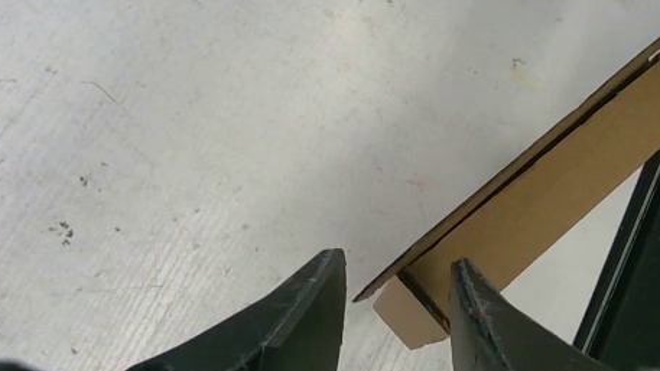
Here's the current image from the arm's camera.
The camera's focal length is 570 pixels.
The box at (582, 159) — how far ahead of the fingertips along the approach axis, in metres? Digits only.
0.049
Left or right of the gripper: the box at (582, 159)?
right
